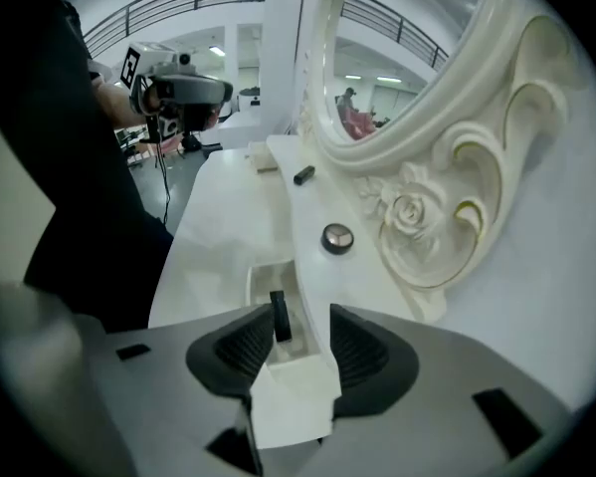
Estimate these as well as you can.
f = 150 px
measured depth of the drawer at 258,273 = 235 millimetres.
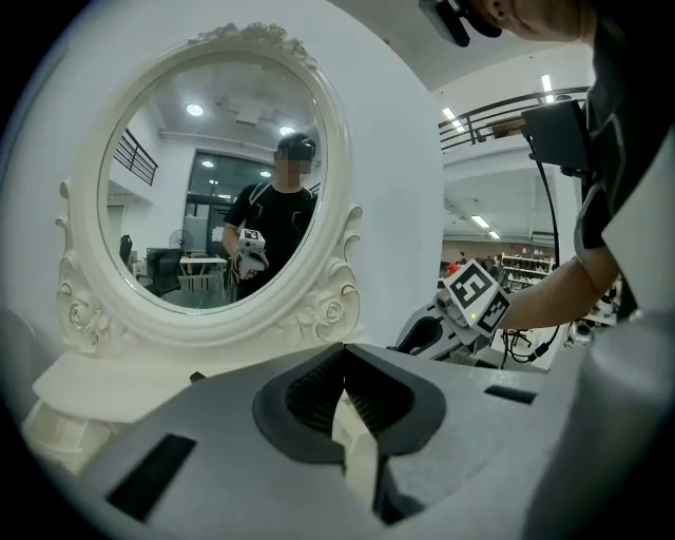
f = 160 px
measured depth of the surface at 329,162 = 302 millimetres.
